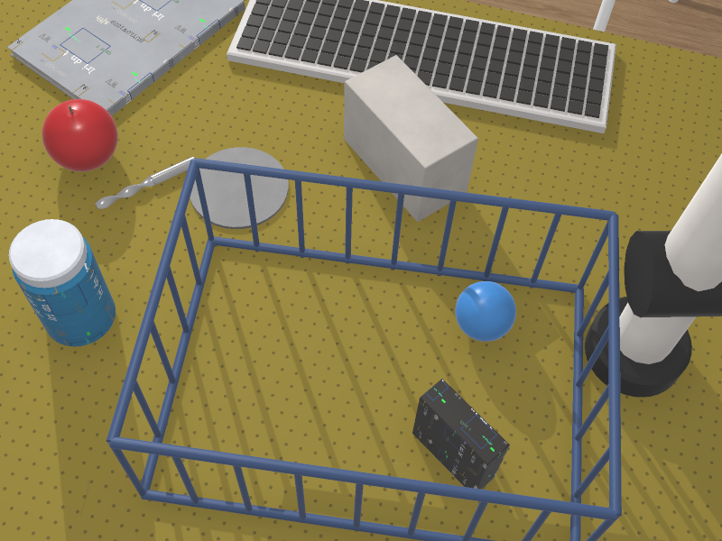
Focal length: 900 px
What's the camera depth reading for the box at (x=458, y=436)?
724 mm
How far is the surface at (x=106, y=57) from me, looking through this camera?
1021 mm
Which has the larger distance to the camera, the surface at (x=435, y=426) or the coaster at (x=233, y=191)?
The coaster at (x=233, y=191)
What's the straight distance from the coaster at (x=233, y=191) over to the box at (x=458, y=436)?
372 mm
Tell me the distance from the viewpoint to the surface at (x=374, y=45).
1035 mm
what depth is the surface at (x=560, y=62) at
1029 mm
If I drew a straight line from the surface at (x=374, y=45) to the surface at (x=419, y=128), how long would it be?
203 mm
